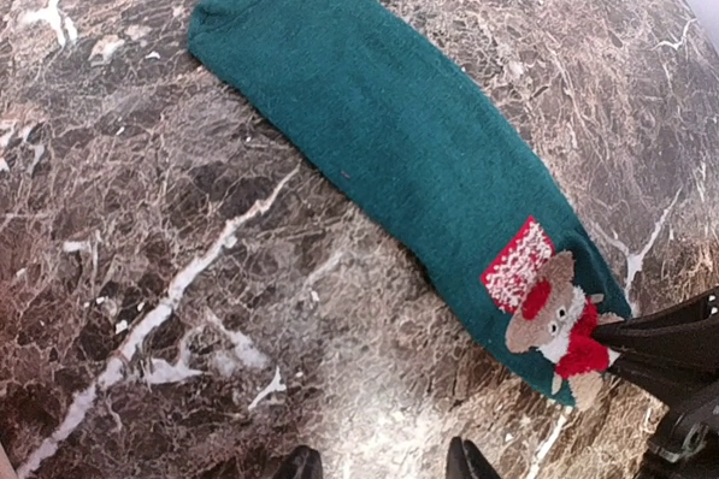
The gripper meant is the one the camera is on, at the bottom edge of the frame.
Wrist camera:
How close are the fingertips to the dark teal-green knitted sock at (389, 119), distance-wise?
0.122m.

